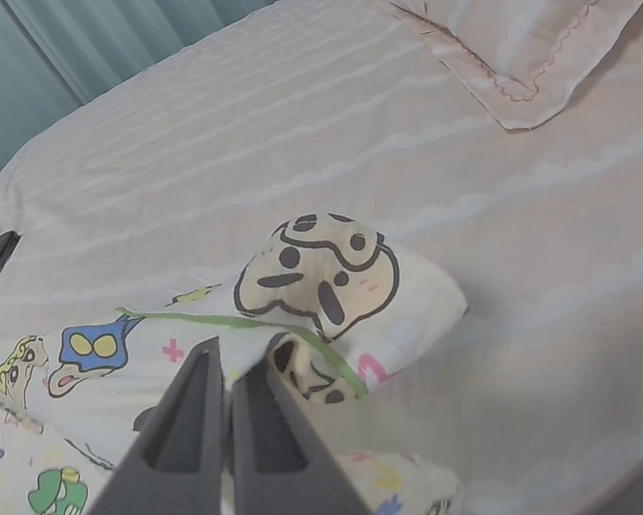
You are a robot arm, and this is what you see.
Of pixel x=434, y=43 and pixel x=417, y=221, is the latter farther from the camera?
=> No.
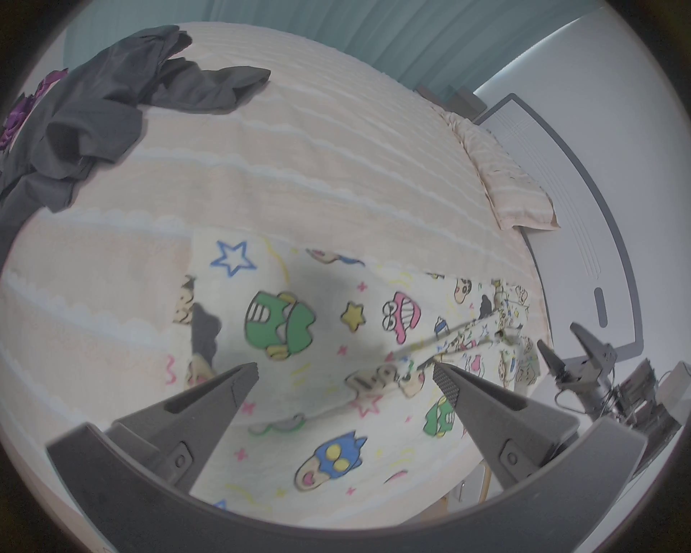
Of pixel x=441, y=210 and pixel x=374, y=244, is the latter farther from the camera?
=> No.
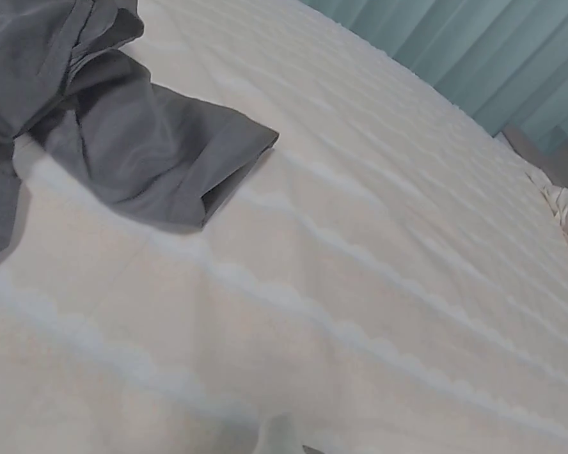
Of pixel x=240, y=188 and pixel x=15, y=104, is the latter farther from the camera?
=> No.
